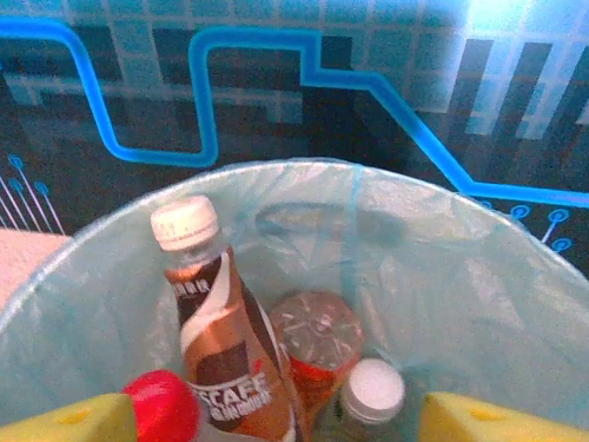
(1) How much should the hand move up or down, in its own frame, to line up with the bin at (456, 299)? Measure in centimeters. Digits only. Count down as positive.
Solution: 6.3
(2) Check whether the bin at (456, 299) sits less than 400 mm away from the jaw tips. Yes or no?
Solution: yes
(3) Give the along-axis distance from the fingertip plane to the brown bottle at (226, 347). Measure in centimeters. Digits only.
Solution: 11.8
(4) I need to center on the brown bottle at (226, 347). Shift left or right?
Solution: left
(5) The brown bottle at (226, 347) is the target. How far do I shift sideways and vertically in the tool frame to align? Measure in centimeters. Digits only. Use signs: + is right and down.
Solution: -2.3, 7.7
